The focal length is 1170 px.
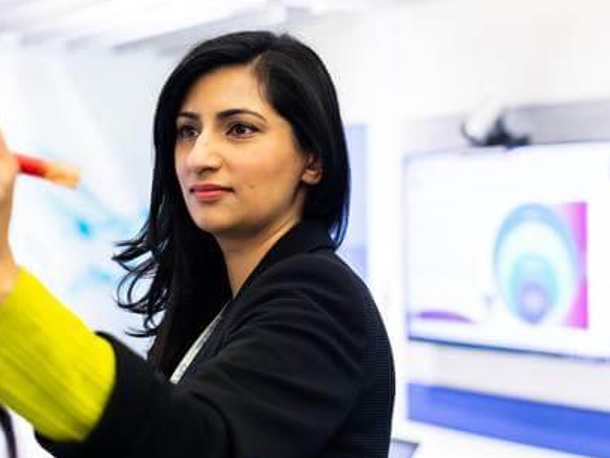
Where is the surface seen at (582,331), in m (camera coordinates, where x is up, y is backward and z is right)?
(-0.40, -4.59, 1.07)

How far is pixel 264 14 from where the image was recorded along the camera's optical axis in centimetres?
521

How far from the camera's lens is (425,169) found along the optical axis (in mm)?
5260

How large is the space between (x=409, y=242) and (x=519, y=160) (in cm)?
75

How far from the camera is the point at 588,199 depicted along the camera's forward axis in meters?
4.59

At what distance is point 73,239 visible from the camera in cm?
560

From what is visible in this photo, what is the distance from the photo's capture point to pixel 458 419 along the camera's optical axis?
5274mm

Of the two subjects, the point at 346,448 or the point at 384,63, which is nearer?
the point at 346,448

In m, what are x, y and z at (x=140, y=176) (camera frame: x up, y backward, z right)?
(0.26, -5.75, -0.81)

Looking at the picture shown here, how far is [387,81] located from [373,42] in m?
0.19

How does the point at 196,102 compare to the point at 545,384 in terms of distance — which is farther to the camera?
the point at 545,384

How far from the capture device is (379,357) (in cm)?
104

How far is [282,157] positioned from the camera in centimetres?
112

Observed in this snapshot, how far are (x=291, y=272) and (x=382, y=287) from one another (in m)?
4.58

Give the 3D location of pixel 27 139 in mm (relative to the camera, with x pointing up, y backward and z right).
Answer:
(418, -5430, -1296)

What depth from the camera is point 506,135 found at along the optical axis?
492cm

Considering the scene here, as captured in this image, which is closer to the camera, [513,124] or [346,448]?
[346,448]

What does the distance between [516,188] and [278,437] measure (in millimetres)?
4071

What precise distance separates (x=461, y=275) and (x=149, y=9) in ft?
5.77

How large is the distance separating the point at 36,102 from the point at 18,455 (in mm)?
1914

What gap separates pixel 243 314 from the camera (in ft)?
3.40
